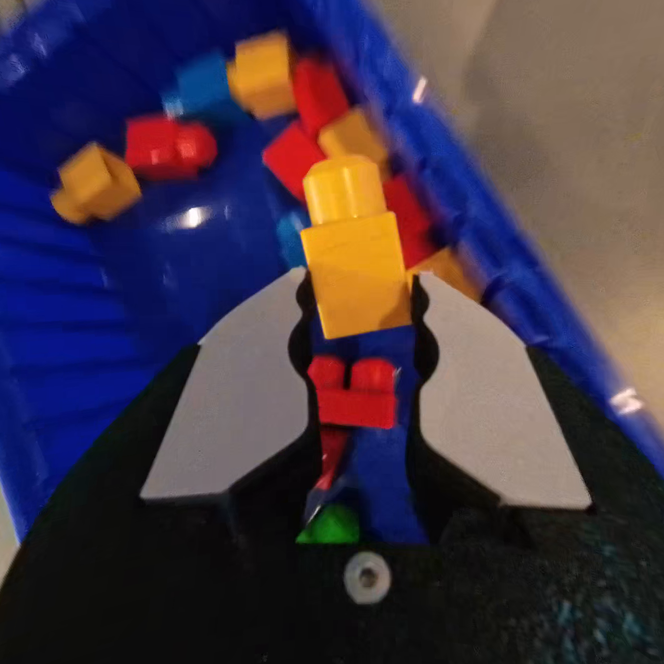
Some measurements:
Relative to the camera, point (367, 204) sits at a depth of 5 in.
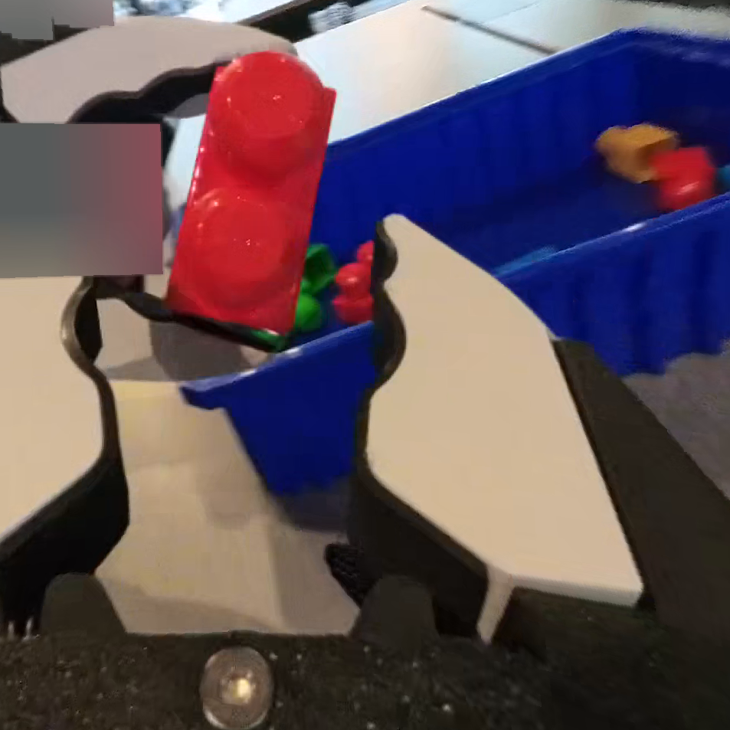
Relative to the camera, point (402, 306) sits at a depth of 4 in.
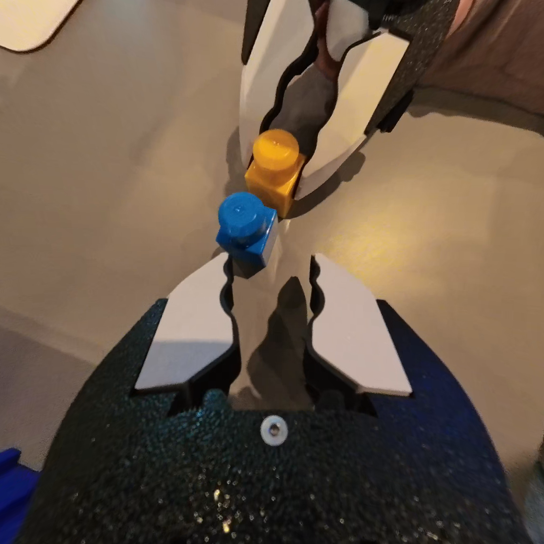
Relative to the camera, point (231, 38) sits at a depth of 9 in.
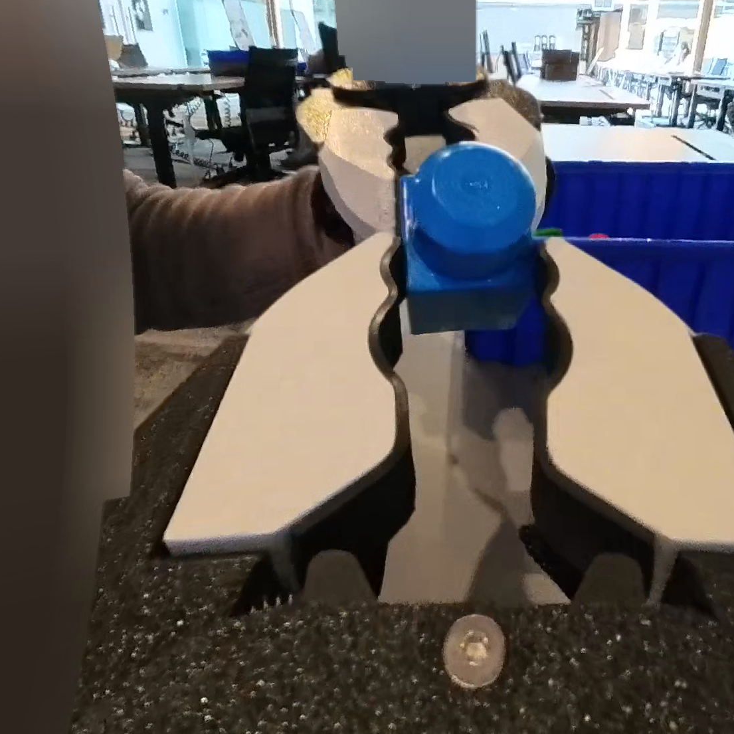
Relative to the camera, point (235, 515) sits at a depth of 3 in.
